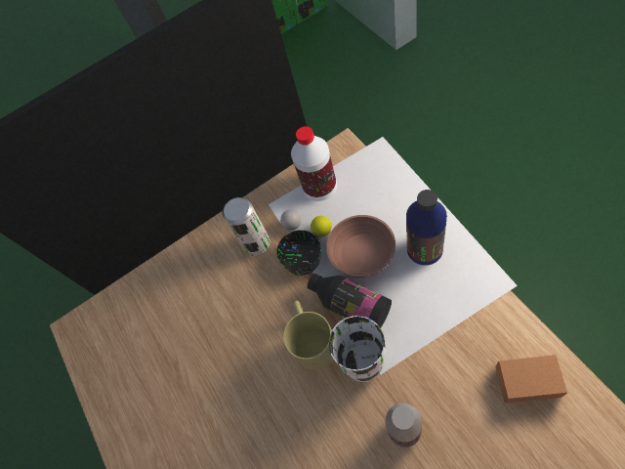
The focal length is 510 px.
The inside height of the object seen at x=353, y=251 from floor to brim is 3 centimeters.
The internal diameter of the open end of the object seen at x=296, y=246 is 8 centimeters.
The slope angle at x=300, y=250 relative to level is 0 degrees.
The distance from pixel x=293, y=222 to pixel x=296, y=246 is 5 centimeters.
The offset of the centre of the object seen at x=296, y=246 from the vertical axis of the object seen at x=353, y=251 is 11 centimeters.
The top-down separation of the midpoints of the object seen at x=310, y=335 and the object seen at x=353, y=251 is 19 centimeters.
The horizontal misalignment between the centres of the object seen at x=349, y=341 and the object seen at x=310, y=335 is 9 centimeters.
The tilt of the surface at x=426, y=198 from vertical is 90 degrees.
